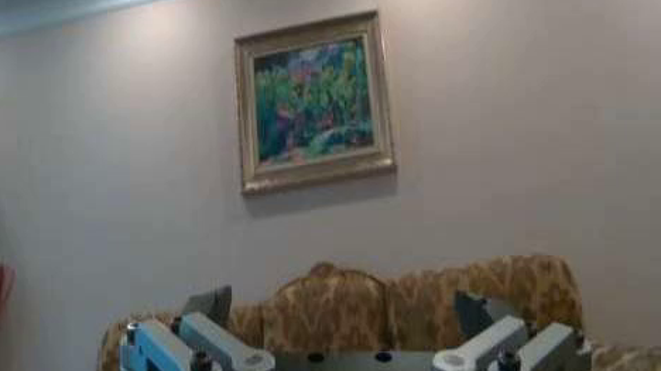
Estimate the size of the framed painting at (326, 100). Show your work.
Actual size ≈ 78.2 cm
Opposite edges: (238, 112), (388, 93)
Size in the image = sqrt((388 - 238)^2 + (112 - 93)^2) = 151 px
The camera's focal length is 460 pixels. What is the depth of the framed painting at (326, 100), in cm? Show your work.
Depth = focal length * actual size / size in the image = 460 * 78.2 / 151 = 238.2 cm
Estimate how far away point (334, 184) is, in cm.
230.1
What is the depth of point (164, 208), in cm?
237.9
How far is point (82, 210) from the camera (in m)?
2.433
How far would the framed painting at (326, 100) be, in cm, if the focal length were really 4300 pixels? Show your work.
Depth = focal length * actual size / size in the image = 4300 * 78.2 / 151 = 2226.9 cm
